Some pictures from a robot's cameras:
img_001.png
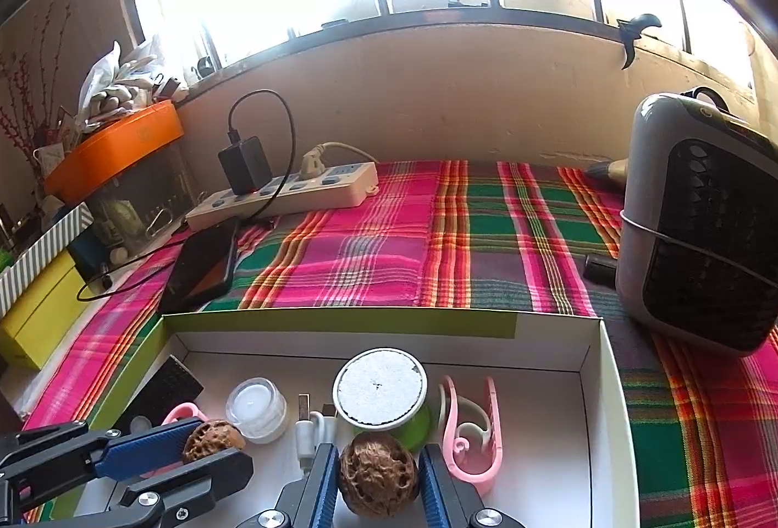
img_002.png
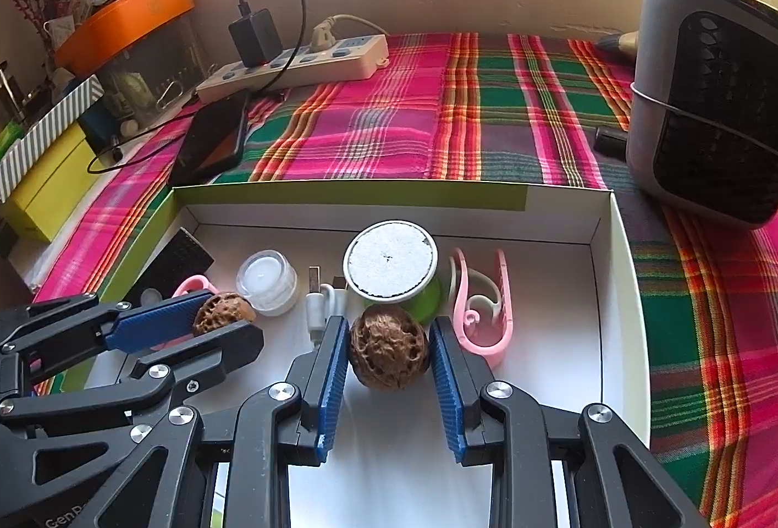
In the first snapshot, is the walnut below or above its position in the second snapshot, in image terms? below
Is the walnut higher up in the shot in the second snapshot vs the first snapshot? yes
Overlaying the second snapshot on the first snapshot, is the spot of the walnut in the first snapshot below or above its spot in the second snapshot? below
